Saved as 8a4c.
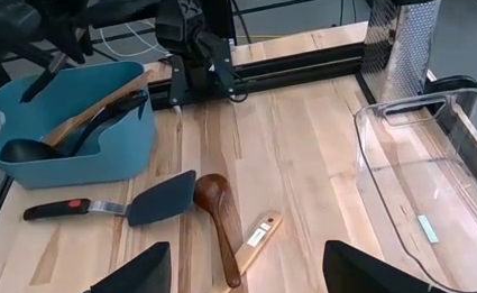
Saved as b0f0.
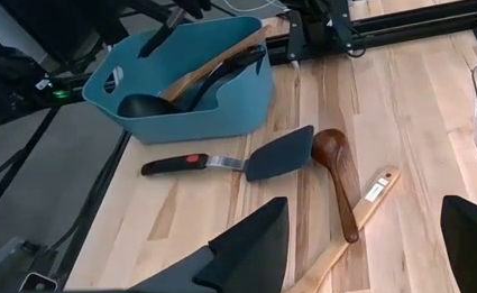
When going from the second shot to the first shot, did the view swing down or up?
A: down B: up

B

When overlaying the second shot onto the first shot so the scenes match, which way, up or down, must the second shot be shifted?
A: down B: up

A

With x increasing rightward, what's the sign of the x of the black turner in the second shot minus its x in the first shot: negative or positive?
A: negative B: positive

B

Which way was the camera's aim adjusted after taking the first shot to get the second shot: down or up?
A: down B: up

A

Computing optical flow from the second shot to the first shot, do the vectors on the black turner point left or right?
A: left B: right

A

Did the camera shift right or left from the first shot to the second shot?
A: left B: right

A

